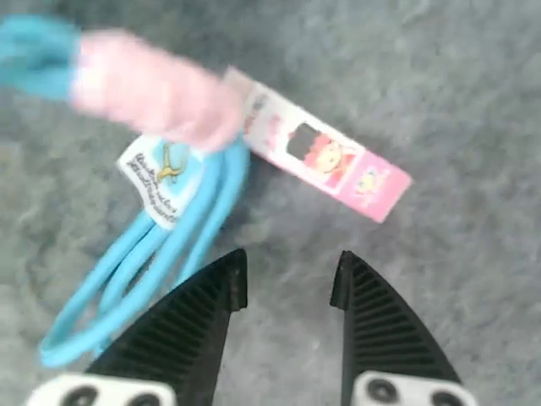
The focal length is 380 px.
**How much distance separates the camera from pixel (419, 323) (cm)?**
9.5 centimetres.

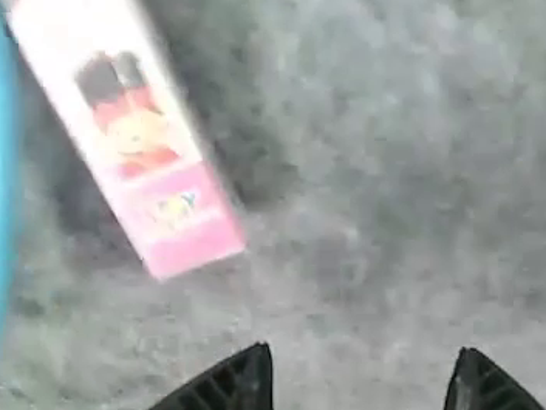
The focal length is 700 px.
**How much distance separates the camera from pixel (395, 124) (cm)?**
11.9 centimetres.

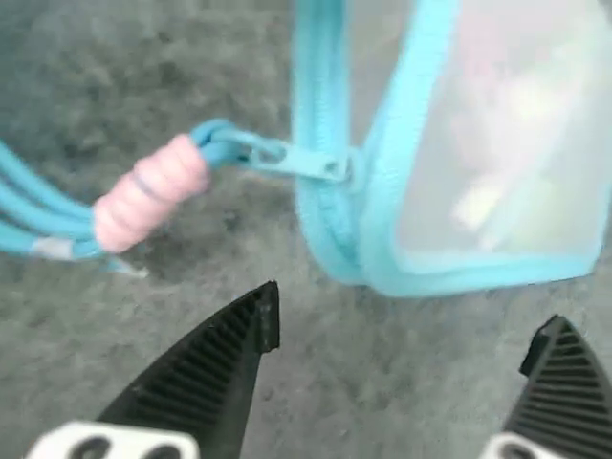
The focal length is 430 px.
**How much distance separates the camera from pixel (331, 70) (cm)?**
18.3 centimetres.

